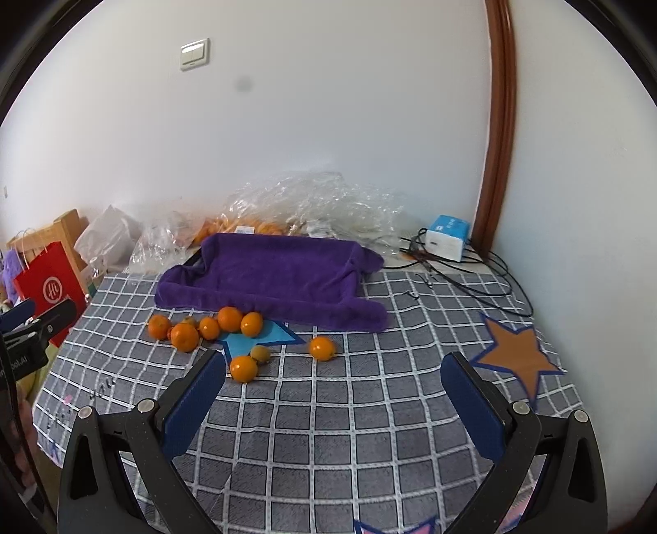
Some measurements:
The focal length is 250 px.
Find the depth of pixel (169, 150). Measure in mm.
Roughly 539 millimeters from the viewpoint.

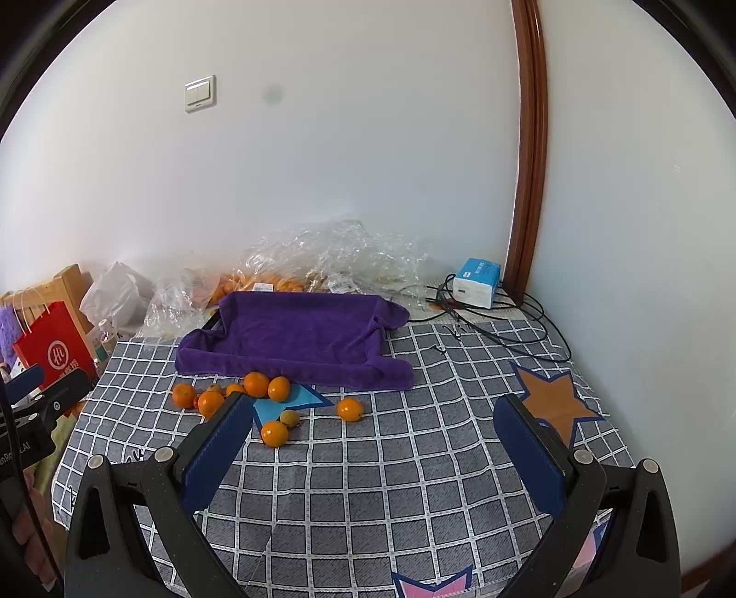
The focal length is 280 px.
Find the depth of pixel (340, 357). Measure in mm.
Roughly 451 millimeters from the viewpoint.

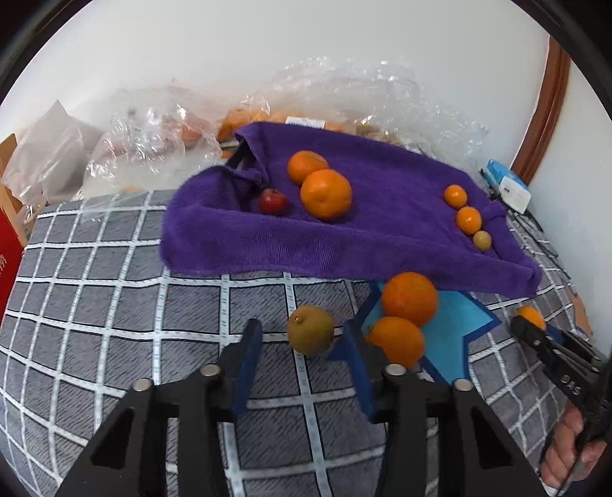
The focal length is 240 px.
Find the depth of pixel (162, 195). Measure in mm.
Roughly 188 millimeters from the viewpoint.

